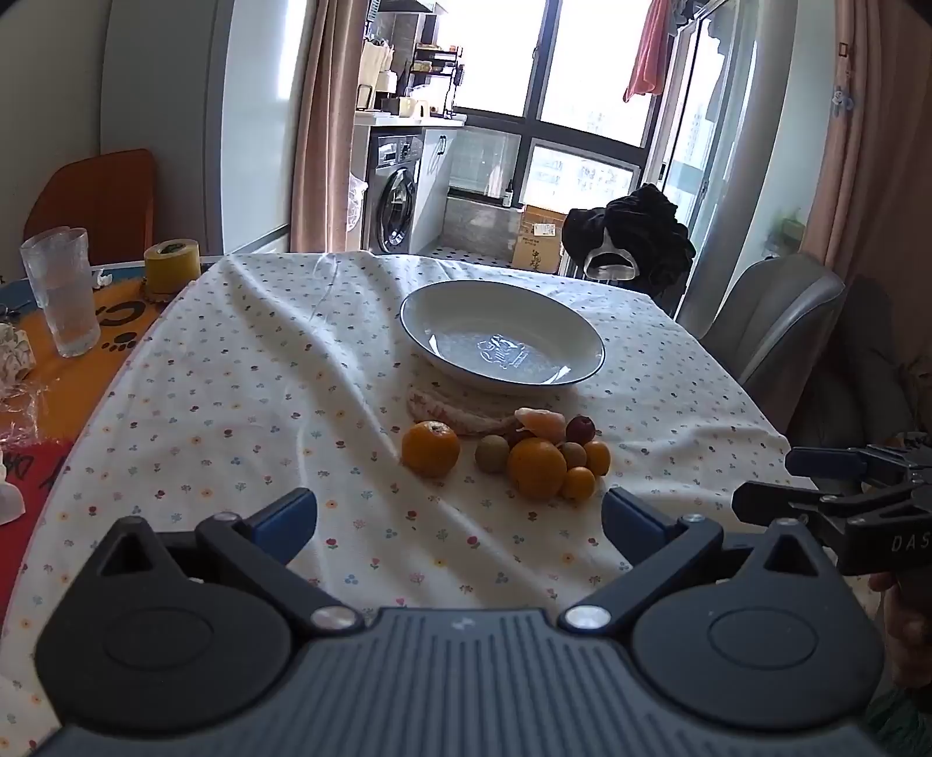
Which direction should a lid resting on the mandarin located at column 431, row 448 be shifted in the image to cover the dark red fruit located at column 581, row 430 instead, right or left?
Right
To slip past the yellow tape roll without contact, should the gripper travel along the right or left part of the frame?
Right
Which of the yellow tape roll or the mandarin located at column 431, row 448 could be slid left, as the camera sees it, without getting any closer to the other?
The yellow tape roll
